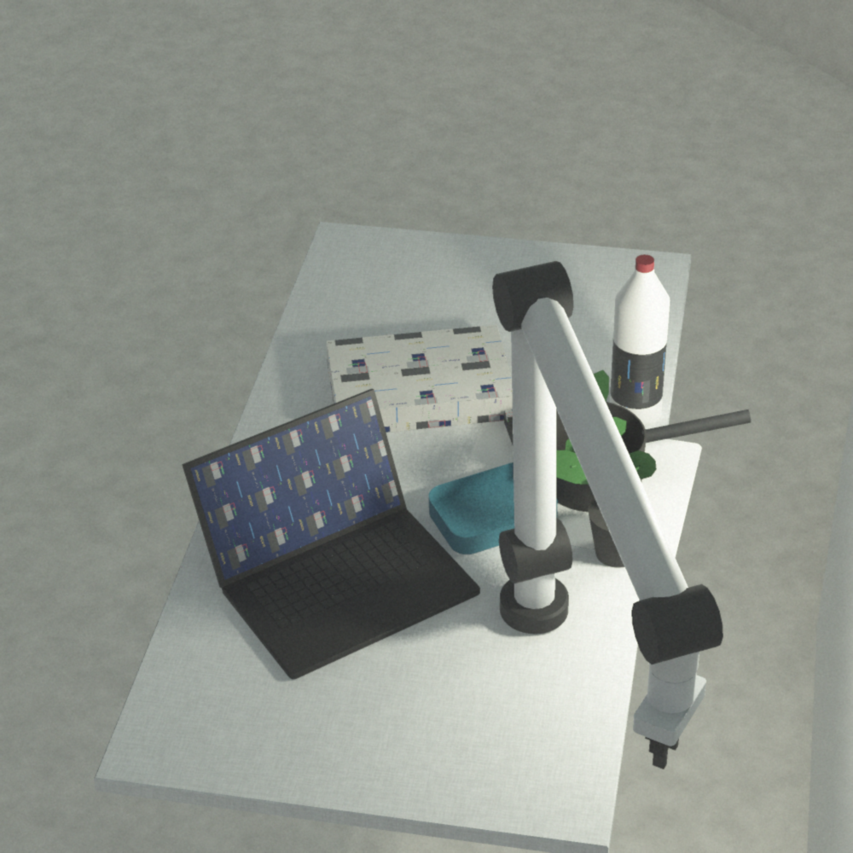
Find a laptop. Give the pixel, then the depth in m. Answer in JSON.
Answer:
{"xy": [321, 536], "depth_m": 3.049}

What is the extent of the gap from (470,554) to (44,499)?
1822 millimetres

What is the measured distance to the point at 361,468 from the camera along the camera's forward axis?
306.5 cm

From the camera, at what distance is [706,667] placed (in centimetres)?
413.6

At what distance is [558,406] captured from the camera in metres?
2.518

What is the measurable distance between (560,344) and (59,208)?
3292 millimetres

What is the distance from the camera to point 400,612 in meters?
2.934

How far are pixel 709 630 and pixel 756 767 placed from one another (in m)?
1.674

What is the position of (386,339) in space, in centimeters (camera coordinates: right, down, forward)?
(-6.9, -15.0, 339.1)

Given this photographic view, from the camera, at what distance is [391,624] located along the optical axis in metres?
2.914

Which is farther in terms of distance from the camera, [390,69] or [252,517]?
[390,69]

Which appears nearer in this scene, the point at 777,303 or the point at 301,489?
the point at 301,489

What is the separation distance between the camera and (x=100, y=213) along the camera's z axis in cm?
552.8

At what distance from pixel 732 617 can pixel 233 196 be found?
6.887 feet

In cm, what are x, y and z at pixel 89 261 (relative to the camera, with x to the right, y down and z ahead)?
(-92.0, -45.1, 534.5)

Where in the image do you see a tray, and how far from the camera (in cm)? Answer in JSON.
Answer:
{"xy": [475, 509], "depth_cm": 312.0}

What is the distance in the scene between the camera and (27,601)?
432.7cm

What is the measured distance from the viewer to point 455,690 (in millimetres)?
2826

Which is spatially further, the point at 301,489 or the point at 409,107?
the point at 409,107
